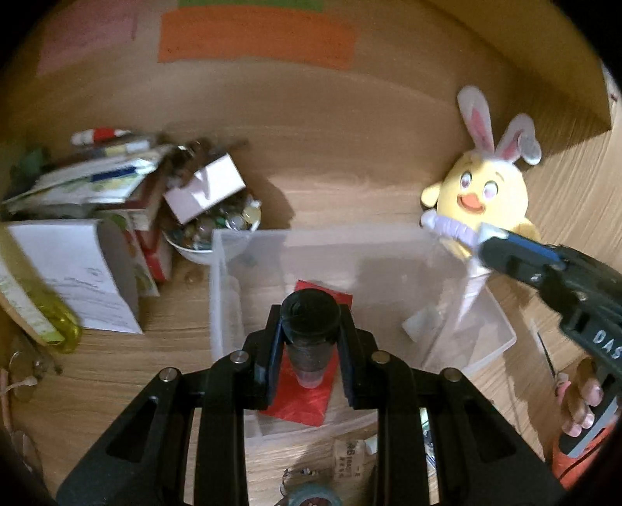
Compared with pixel x=318, y=92, is pixel x=275, y=375 closer to the camera?

Yes

Compared with pixel x=383, y=427, is pixel x=491, y=177 closer to the camera?

No

Compared with pixel x=348, y=150, is pixel x=226, y=171 closer to the camera?

Yes

Report the point-to-point distance between pixel x=318, y=92 and pixel x=491, y=177.

0.258 metres

What's the depth of pixel x=326, y=442 in this frame?

0.150 metres

